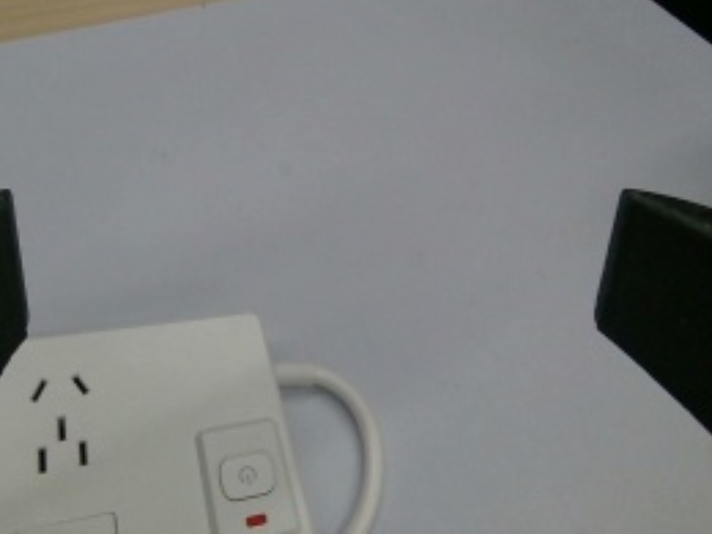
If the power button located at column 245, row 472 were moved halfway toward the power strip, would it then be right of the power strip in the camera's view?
Yes
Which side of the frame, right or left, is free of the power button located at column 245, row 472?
Right
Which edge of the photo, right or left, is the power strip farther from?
Right
